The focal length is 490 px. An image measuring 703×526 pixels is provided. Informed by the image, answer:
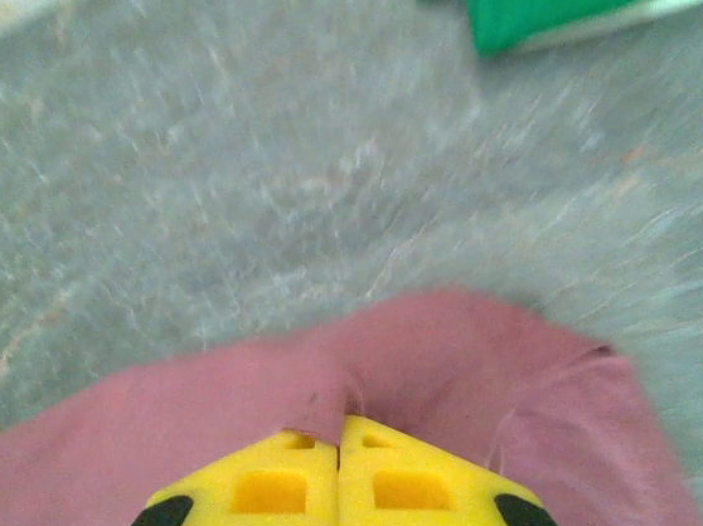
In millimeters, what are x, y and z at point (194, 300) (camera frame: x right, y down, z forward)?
(-103, 24, 320)

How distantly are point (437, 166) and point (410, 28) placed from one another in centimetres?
8.8

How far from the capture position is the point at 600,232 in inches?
9.85

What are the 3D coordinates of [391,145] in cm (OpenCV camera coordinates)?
(2.3, -6.9, 28.8)

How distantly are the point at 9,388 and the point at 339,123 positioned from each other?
1.030 ft

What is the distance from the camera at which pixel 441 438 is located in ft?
0.79

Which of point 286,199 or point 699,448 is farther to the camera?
point 286,199

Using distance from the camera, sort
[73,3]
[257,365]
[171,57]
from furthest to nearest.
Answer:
[73,3], [171,57], [257,365]

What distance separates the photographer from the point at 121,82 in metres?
0.36

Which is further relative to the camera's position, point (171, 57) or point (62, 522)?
point (171, 57)

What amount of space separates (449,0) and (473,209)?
126mm

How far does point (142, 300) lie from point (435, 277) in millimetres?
198

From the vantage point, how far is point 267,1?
12.80 inches

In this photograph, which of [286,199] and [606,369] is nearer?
[606,369]

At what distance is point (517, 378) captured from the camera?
0.799 ft

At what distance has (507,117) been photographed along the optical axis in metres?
0.27

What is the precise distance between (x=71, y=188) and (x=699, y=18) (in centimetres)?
40.8

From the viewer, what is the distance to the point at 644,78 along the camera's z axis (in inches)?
9.85

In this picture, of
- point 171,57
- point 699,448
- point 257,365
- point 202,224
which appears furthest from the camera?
point 171,57

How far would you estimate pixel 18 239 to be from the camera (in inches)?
14.75

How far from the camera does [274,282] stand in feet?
0.99

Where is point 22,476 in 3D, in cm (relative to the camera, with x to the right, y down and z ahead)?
(-21.1, 13.7, 31.0)

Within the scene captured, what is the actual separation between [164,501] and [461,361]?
7.93 inches
